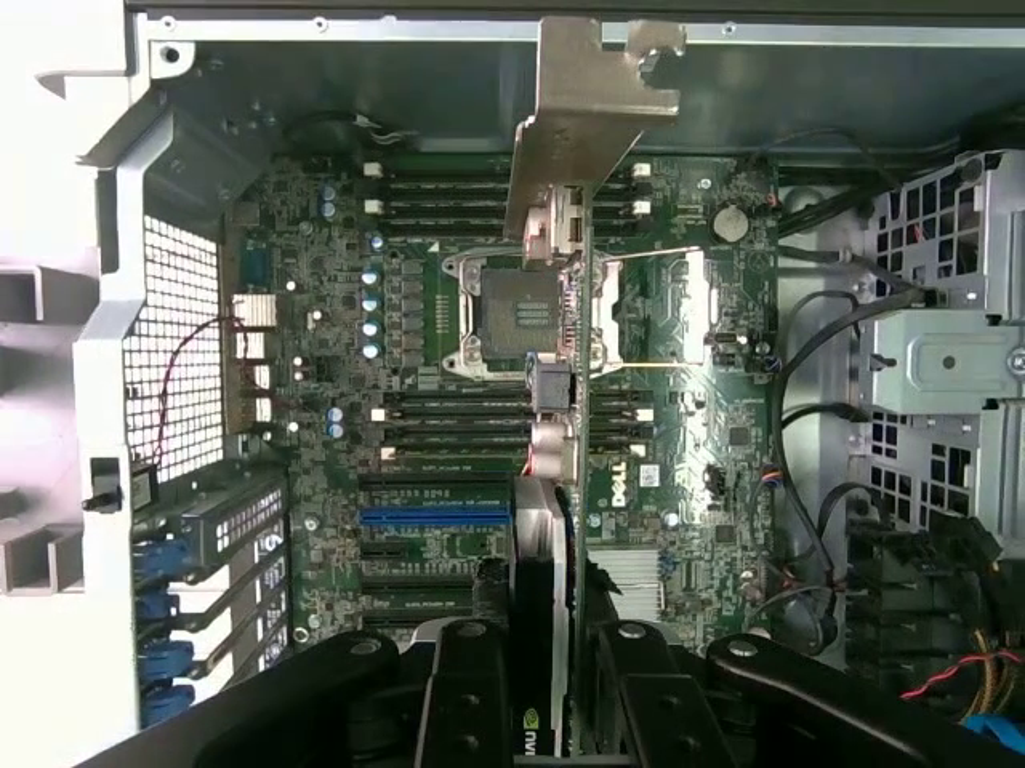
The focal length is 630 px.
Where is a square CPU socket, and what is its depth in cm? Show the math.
Position in the image: (518, 300)
Endpoints: (519, 271), (519, 357)
Size in the image = 357 - 271 = 86 px
Actual size ~ 4.9 cm
Depth = focal length * actual size / size in the image = 630 * 4.9 / 86 = 35.9 cm
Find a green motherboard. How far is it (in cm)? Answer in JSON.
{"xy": [381, 256], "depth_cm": 35.9}
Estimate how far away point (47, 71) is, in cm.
20.8
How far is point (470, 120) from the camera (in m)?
0.31
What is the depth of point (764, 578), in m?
0.38
